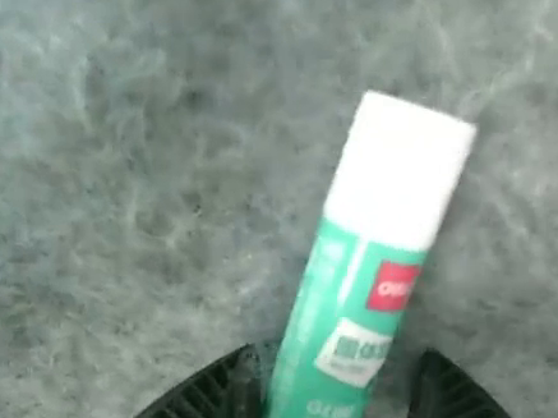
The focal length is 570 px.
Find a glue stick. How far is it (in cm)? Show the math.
Position in the image: (379, 251)
Edge pixels: (296, 297), (395, 331)
Size in pixels = √((395 − 296)² + (331 − 297)²) = 105 px
Physical size ≈ 2.3 cm
Distance = focal length × physical size ÷ size in pixels = 570 × 2.3 ÷ 105 = 12.5 cm
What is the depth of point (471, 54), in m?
0.116
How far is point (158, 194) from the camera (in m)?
0.130
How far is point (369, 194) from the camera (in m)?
0.112
